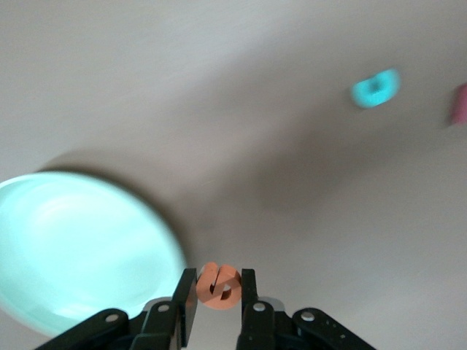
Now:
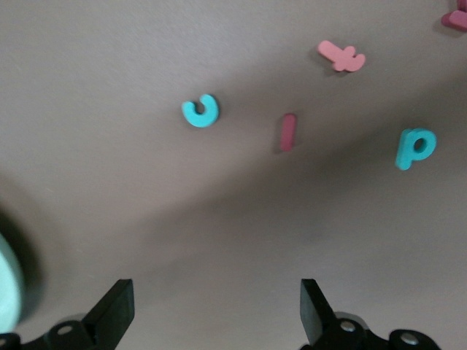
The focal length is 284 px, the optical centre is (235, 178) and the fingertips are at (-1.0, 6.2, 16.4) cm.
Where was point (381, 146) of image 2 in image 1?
out of view
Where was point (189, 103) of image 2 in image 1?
[367, 81]
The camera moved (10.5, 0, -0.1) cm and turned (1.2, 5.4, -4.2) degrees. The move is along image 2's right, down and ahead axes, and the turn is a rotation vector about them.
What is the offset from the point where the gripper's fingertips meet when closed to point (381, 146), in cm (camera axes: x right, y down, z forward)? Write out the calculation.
Match in image 1: out of view, so can't triangulate
Depth by eye ~ 22.4 cm
Right of the camera = (x - centre x) * depth / focal length = (381 - 235) * 22.4 / 284 = 11.5 cm
Down from the camera = (y - centre y) * depth / focal length = (146 - 178) * 22.4 / 284 = -2.5 cm
Offset = (right, down, depth) - fingertips = (11.5, -2.5, 22.4) - (-1.0, 6.2, 16.4) = (12.5, -8.7, 6.0) cm
If I closed now, would that point be between the fingertips? no
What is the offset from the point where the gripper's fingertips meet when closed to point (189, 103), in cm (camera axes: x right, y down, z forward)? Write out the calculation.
Match in image 1: (367, 81)
Lens distortion: small
Without the rotation = (367, 81) rotated by (-1.2, -5.4, 4.2) degrees = (341, 100)
Parallax in x = 341 - 189 = 152 px
Pixels from centre = 341 - 235 = 106 px
Depth = (focal length * move right - pixels from centre * move ahead) / parallax = (284 * 10.5 - 106 * (-0.1)) / 152 = (2982 - (-10.6)) / 152 = 2992.6 / 152 = 19.7 cm
Right of the camera = (x - centre x) * depth / focal length = (189 - 235) * 19.7 / 284 = -3.2 cm
Down from the camera = (y - centre y) * depth / focal length = (103 - 178) * 19.7 / 284 = -5.2 cm
Offset = (right, down, depth) - fingertips = (-3.2, -5.2, 19.7) - (-1.0, 6.2, 16.4) = (-2.2, -11.4, 3.3) cm
If I closed now, would that point be between the fingertips? no
